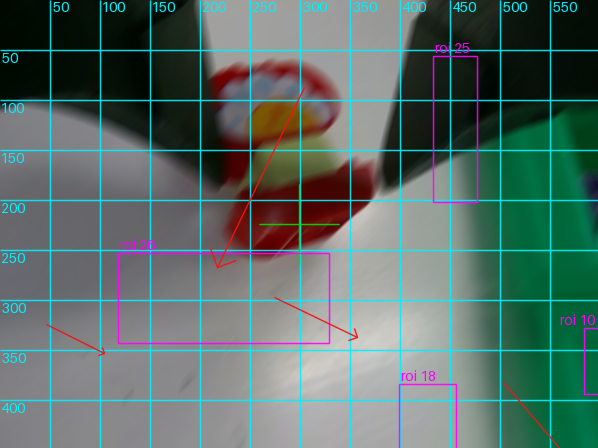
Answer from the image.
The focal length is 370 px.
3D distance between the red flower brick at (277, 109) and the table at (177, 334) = 9.9 centimeters.
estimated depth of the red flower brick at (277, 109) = 15.3 centimeters.
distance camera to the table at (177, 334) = 14.1 centimeters.
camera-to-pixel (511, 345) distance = 18.6 centimeters.
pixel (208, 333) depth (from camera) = 14.5 centimeters.
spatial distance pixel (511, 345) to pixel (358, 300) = 8.8 centimeters.
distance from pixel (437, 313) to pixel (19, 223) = 18.6 centimeters.
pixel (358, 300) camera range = 17.0 centimeters.
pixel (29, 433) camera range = 11.6 centimeters.
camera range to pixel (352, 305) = 16.8 centimeters.
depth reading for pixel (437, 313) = 18.1 centimeters.
